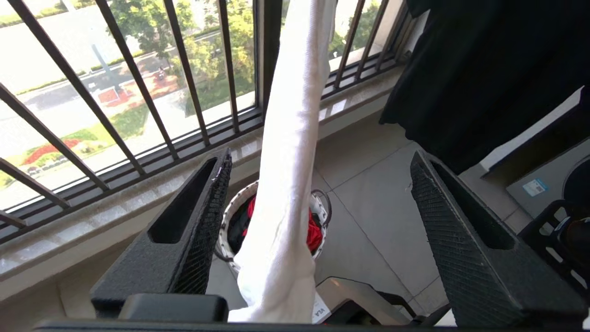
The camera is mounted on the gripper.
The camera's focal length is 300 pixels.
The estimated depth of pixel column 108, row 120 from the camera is 72.0 centimetres.
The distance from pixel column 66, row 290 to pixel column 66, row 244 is 23.7 centimetres.
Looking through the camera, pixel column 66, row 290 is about 94.9 centimetres away.
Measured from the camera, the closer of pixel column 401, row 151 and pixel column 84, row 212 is pixel column 84, row 212.
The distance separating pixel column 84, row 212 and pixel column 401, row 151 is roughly 132.2 centimetres.
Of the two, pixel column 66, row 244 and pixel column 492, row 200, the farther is pixel column 492, row 200.
